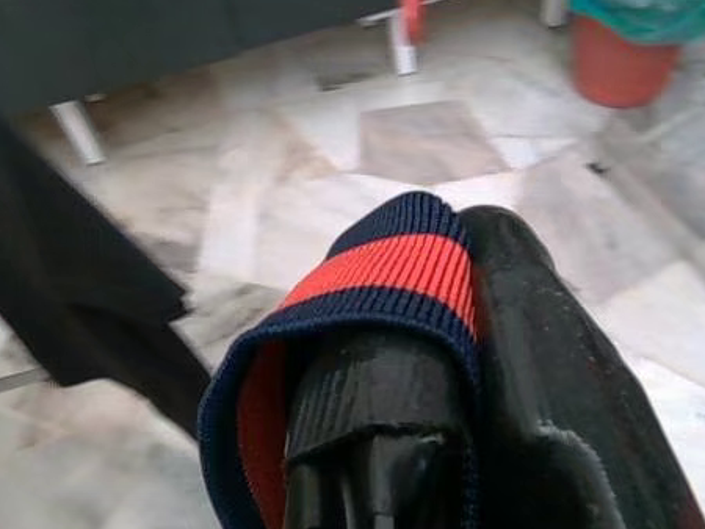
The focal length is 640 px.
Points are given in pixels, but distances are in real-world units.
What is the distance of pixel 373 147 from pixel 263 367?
50.09 inches

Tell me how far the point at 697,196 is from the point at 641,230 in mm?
135

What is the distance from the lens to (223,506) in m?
0.077

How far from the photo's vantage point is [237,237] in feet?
3.982

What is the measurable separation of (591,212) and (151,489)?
0.857 meters

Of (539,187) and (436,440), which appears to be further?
(539,187)

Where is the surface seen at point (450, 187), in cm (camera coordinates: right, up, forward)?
(19.0, 15.0, 121.9)

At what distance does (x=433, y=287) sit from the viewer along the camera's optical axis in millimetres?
65

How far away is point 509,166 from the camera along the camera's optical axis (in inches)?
48.42

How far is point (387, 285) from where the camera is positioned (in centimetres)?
6.4

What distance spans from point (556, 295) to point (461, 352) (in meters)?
0.014

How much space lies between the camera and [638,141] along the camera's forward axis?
1225mm

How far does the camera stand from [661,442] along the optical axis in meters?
0.074

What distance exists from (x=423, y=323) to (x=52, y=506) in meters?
1.042

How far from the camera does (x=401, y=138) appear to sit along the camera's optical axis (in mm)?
1321

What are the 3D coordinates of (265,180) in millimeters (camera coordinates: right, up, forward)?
(-174, 172, 1297)

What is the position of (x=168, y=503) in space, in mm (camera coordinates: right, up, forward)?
(-260, -339, 920)

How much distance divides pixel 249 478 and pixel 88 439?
40.63 inches

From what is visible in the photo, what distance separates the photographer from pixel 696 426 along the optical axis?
2.909ft

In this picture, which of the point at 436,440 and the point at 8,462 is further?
the point at 8,462
